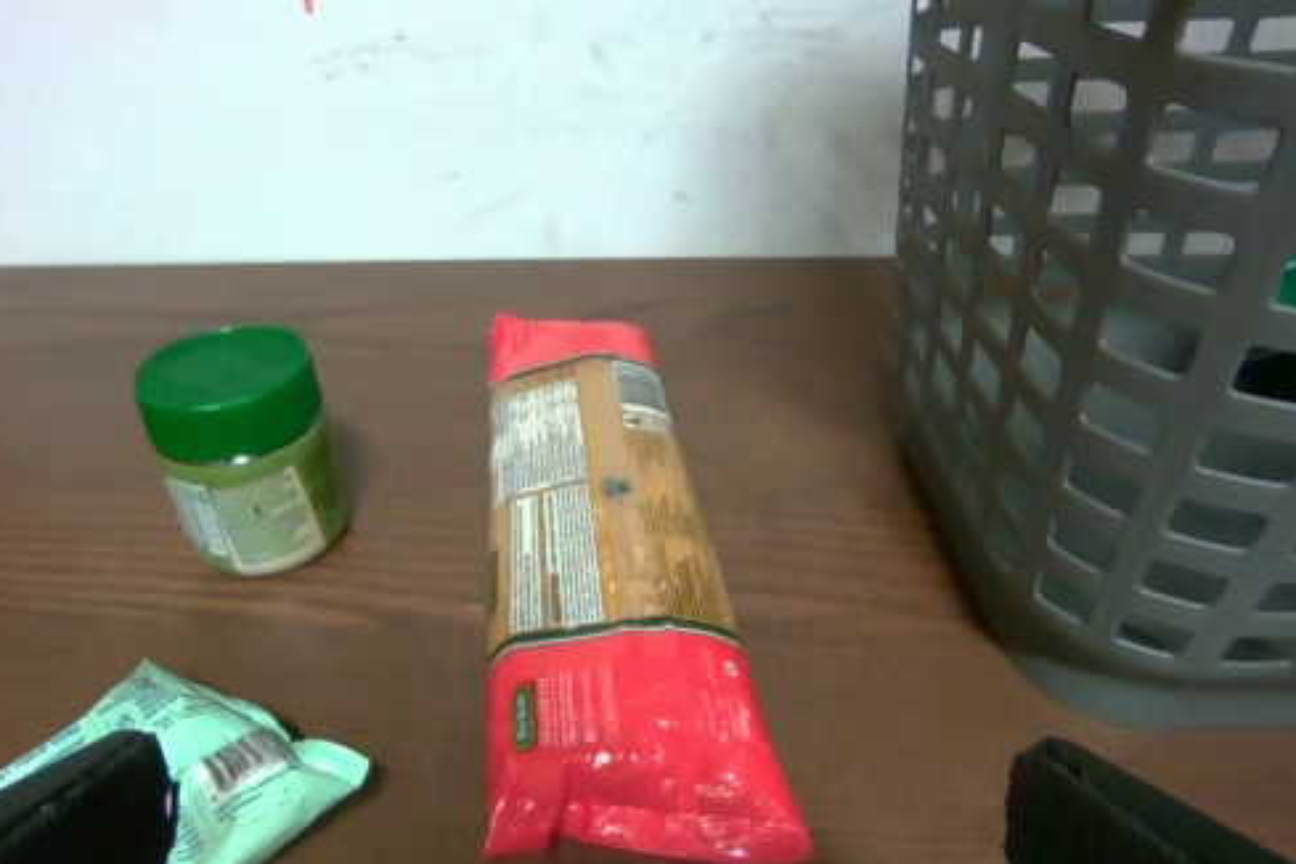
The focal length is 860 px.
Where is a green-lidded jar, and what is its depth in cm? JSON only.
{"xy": [223, 388], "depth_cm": 31.6}
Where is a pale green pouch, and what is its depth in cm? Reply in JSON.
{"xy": [258, 780], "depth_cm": 24.0}
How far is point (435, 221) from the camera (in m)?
0.603
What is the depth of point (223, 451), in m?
0.314
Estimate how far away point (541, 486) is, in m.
0.351
